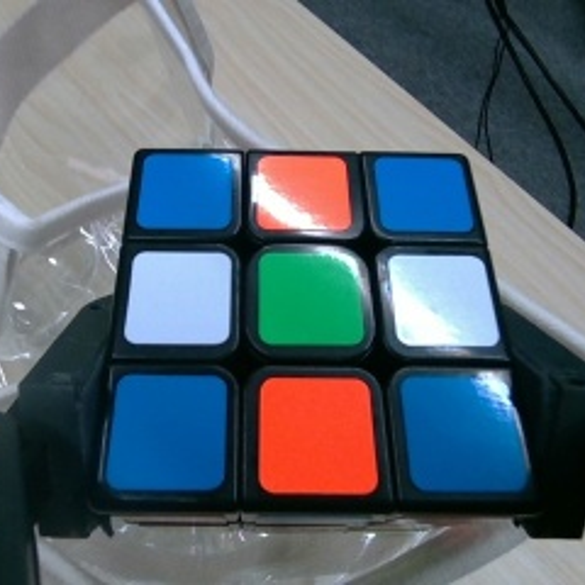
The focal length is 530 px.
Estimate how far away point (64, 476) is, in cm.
6.9
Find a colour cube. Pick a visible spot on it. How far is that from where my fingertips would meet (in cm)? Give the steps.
Where the fingertips would meet: pixel (287, 323), depth ≈ 11.2 cm
Colour cube: pixel (308, 376), depth ≈ 7.3 cm
Forward = object depth - fingertip depth = 7.3 - 11.2 = -3.9 cm
Right of the fingertips ≈ 0.0 cm
Down from the fingertips ≈ 0.5 cm
Straight-line distance = √(forward² + right² + down²) = √((-3.9)² + 0.0² + 0.5²) = 3.9 cm
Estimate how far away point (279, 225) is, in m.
0.086
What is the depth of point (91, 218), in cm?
15.4
